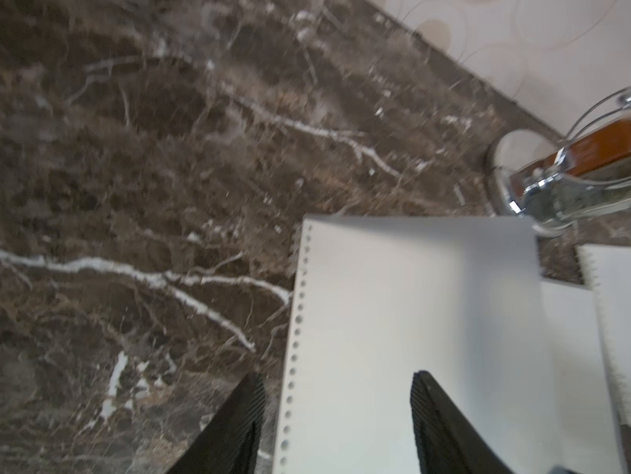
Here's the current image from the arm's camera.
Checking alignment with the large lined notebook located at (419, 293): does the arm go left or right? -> Right!
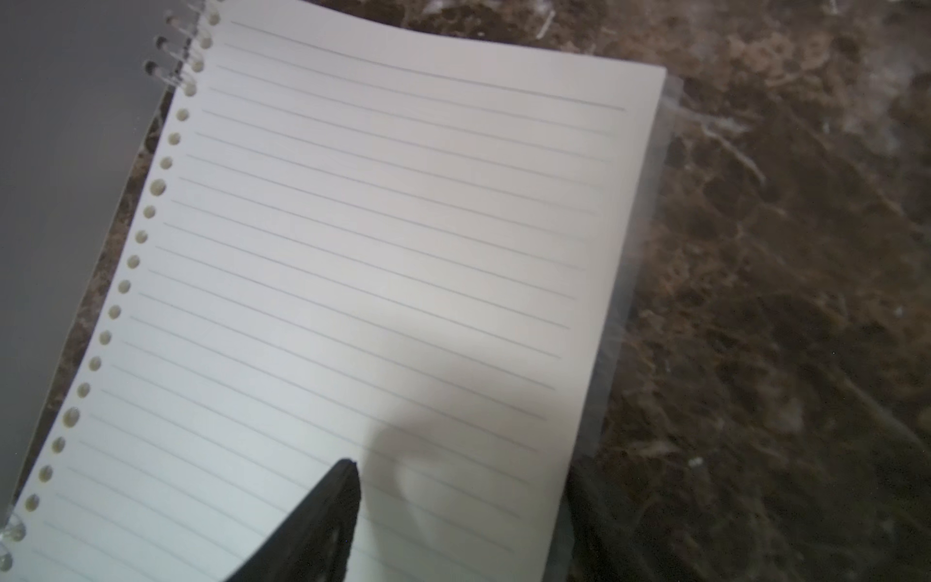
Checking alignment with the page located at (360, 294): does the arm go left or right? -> Left!
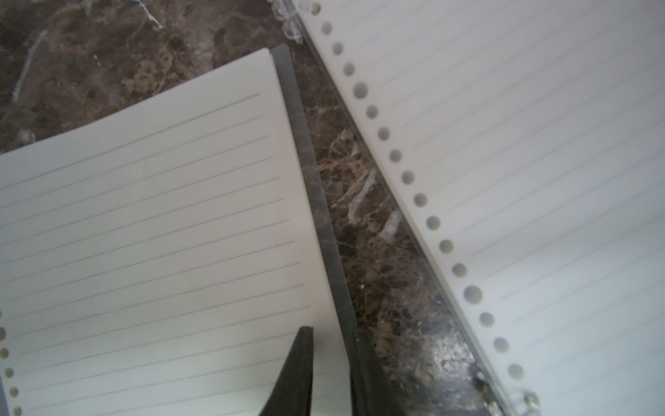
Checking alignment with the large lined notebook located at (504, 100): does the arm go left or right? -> Right!
